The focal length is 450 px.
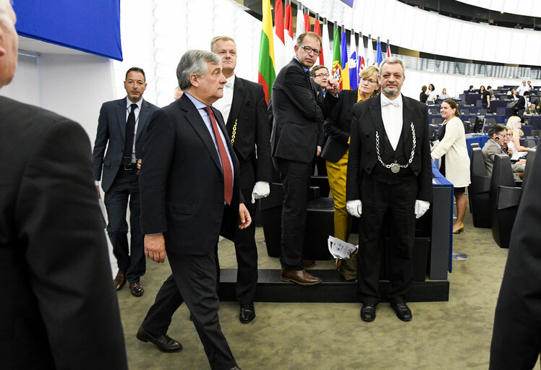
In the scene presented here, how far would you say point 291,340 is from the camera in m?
2.63

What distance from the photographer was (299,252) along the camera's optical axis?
315 cm

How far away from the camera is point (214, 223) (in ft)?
6.89

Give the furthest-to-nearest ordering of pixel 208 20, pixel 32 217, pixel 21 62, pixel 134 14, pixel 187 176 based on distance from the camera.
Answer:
1. pixel 208 20
2. pixel 134 14
3. pixel 21 62
4. pixel 187 176
5. pixel 32 217

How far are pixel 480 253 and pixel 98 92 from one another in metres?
3.72

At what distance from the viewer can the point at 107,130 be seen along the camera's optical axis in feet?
10.9

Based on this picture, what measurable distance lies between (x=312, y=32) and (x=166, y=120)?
1509mm

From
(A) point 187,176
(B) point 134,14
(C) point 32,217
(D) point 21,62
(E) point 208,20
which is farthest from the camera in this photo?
(E) point 208,20

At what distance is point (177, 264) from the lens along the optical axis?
83.7 inches

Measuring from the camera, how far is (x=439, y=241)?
10.5 feet

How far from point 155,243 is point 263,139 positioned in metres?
1.06

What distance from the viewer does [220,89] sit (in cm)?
213

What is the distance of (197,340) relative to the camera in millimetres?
2674

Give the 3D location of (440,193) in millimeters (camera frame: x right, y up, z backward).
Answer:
(1193, -59, -3137)

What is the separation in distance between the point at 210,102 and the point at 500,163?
3.54 m

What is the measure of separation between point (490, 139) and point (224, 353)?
14.3ft

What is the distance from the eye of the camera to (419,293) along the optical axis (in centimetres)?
315

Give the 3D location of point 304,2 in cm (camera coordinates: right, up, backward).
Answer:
(89, 471, -1151)

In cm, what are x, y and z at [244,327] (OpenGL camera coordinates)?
(-17, -90, -282)

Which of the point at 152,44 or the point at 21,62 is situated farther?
the point at 152,44

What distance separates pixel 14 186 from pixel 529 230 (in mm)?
934

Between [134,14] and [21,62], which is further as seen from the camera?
[134,14]

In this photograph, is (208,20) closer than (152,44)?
No
